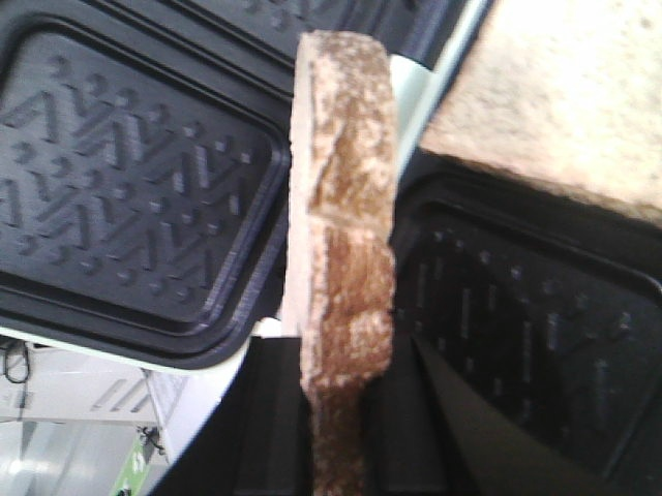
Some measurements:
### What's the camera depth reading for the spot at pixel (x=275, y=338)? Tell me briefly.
Estimated at 4.7 inches.

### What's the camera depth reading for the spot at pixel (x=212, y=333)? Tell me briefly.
Estimated at 8.8 inches.

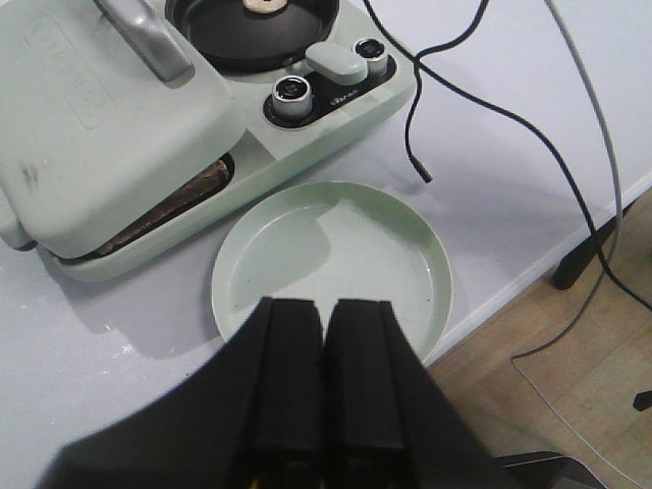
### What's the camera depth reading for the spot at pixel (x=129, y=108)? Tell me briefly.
Estimated at 13.4 inches.

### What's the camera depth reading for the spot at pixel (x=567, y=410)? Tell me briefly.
Estimated at 43.6 inches.

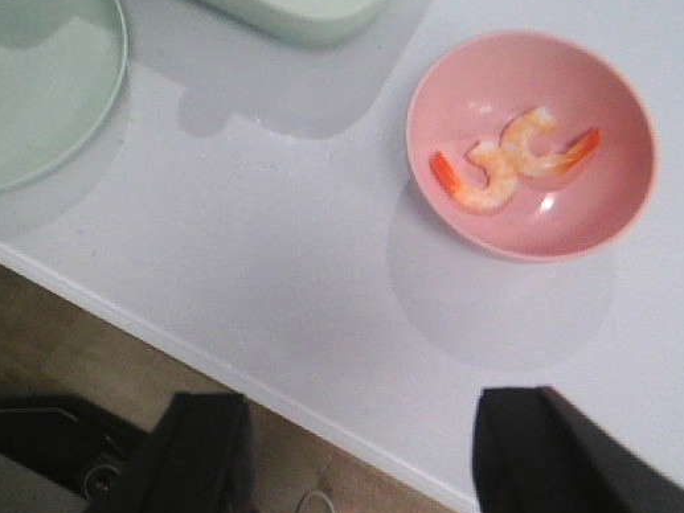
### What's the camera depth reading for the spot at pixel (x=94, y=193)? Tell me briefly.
Estimated at 14.7 inches.

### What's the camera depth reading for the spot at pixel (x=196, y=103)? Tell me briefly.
Estimated at 15.5 inches.

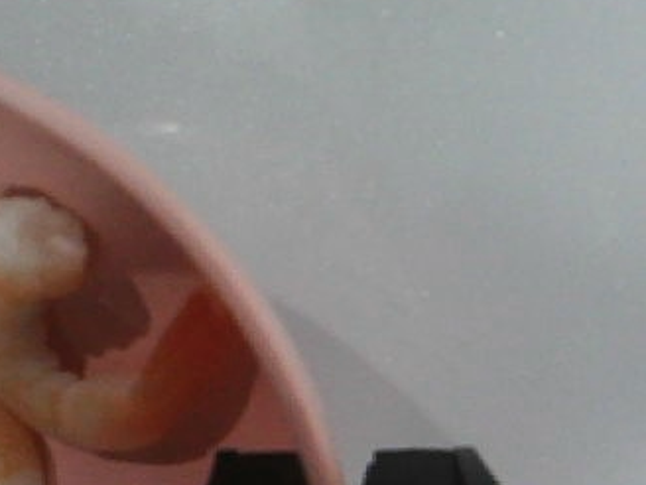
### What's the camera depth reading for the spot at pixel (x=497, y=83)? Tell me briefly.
Estimated at 6.2 inches.

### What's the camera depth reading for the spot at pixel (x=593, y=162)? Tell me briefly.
Estimated at 6.1 inches.

